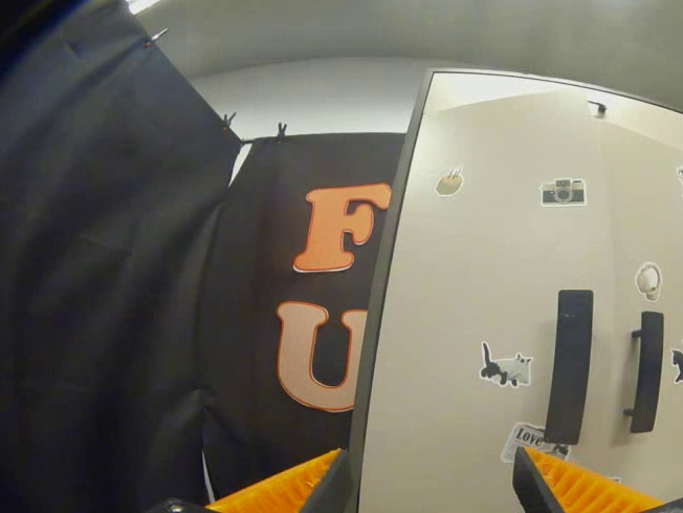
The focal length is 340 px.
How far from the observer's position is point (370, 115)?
130.8 centimetres

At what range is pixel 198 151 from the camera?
0.96 metres

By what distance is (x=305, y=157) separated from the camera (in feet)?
3.73

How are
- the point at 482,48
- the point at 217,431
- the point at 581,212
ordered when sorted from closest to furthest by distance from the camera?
1. the point at 581,212
2. the point at 217,431
3. the point at 482,48

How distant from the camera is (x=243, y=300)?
98.7 centimetres

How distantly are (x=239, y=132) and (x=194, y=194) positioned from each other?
0.53m

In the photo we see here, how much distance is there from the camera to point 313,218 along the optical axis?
1.02 m

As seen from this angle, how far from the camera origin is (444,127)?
0.47 m

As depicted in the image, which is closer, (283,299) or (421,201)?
(421,201)

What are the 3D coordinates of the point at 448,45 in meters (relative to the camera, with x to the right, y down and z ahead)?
(0.454, -1.310, 1.407)

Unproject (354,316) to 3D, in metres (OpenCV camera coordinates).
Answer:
(0.032, 0.179, 0.880)

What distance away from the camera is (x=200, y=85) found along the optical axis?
1763mm

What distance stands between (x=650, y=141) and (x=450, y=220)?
1.331 feet

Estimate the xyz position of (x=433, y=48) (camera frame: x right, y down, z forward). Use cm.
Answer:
(38.1, -129.7, 145.0)

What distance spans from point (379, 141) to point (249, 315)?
2.454ft

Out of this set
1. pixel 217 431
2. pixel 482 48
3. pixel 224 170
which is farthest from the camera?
pixel 482 48

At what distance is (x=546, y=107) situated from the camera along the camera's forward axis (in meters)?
0.43

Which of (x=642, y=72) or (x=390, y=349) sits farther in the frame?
(x=642, y=72)

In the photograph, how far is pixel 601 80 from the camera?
1.21 m

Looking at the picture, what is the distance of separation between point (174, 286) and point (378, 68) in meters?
1.42

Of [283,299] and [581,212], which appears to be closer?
[581,212]

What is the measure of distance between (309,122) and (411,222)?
1.11 metres

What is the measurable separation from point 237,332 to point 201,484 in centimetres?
57.0
